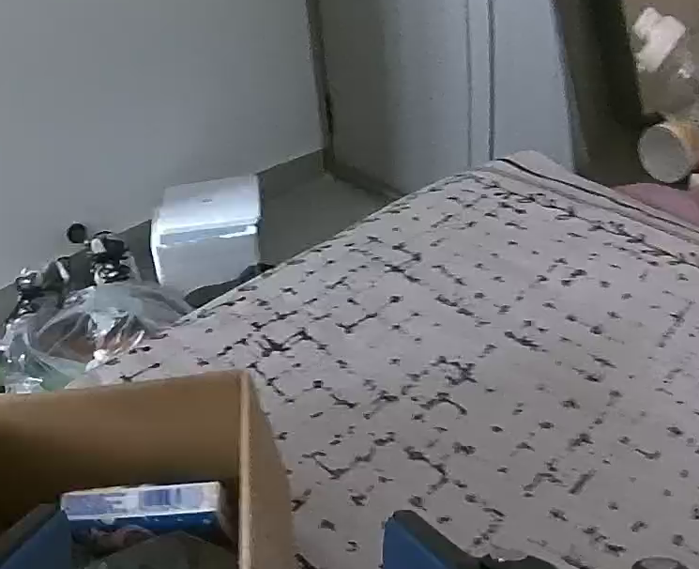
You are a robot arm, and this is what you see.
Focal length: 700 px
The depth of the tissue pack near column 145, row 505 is 27.8 centimetres.
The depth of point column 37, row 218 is 128.9 centimetres.
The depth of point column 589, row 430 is 36.9 centimetres.
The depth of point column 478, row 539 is 32.2 centimetres.
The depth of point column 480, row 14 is 120.9 centimetres.
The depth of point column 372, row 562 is 31.2 centimetres.
